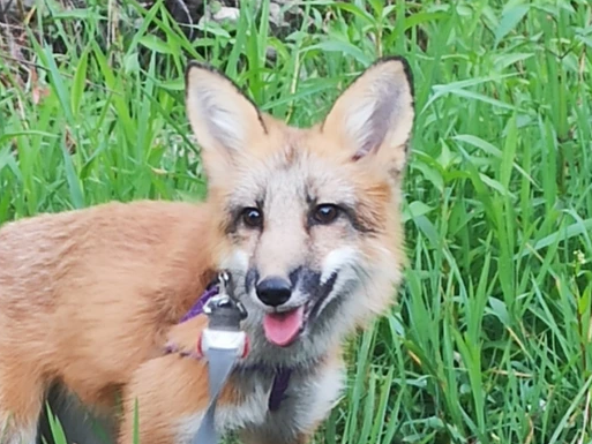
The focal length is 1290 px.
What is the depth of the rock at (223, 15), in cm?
609.0
